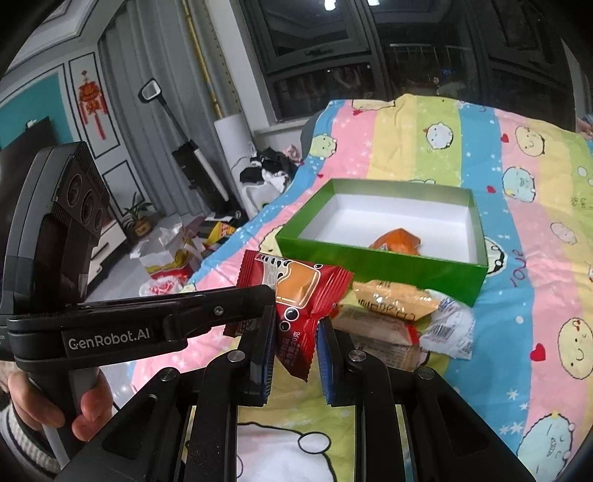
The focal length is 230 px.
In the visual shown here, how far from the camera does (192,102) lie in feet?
3.73

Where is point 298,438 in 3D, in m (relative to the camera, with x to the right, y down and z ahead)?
(0.004, 0.169, 0.160)

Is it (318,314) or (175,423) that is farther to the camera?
(318,314)

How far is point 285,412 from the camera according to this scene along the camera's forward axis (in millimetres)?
187

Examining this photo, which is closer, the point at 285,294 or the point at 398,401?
the point at 398,401

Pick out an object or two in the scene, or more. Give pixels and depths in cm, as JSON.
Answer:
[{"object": "box", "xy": [382, 263], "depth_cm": 24.5}]

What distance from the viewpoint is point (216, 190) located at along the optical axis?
4.398ft

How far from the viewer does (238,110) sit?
1.16m

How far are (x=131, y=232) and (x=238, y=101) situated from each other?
1.52 m

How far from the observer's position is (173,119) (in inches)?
40.03

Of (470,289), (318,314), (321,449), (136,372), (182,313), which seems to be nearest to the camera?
(182,313)

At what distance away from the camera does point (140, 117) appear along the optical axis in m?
1.37

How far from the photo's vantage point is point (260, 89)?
108.9cm

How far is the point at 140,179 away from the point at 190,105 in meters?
1.17

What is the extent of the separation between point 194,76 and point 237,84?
29.0 cm

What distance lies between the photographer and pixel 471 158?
1.333 ft

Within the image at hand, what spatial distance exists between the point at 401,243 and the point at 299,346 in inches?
8.45

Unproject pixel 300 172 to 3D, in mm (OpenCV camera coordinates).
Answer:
(15, -218, 590)
